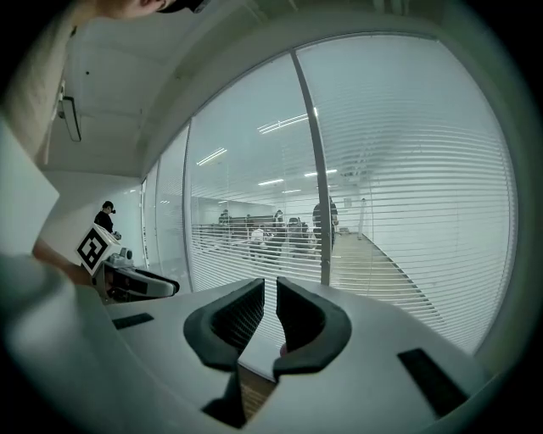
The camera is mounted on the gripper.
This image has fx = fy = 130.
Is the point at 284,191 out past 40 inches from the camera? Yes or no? no
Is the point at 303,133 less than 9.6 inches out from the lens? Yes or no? no
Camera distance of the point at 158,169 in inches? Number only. 62
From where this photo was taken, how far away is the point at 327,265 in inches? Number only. 17
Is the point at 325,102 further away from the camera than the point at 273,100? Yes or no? no
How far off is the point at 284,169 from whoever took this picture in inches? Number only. 21
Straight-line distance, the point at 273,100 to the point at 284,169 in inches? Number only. 17
